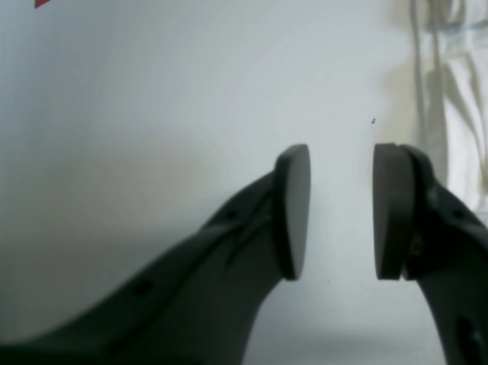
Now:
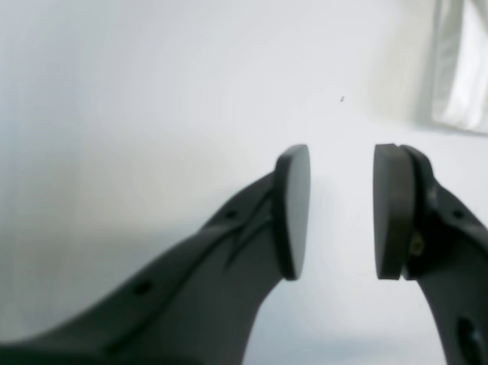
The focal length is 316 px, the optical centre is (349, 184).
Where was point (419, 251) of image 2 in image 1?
on the gripper
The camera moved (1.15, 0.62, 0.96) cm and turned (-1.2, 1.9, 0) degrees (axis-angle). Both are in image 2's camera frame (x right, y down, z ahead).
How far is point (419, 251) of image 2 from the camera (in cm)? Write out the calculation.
In image 1: it moves with the camera, so can't triangulate
Depth by eye ≈ 8.8 cm
